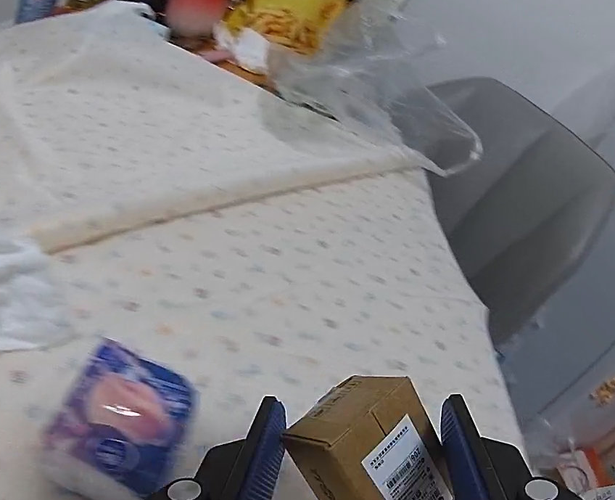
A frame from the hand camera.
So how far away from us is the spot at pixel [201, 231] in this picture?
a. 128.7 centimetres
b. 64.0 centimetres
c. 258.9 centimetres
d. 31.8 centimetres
d.
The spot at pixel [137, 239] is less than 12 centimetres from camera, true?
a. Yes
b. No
b.
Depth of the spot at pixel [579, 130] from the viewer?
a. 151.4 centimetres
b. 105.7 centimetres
b.
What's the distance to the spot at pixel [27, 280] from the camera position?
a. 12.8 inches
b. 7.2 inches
b.
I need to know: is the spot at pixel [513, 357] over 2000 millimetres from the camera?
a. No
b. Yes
a.
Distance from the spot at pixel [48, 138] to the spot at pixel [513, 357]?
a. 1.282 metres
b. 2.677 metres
a.
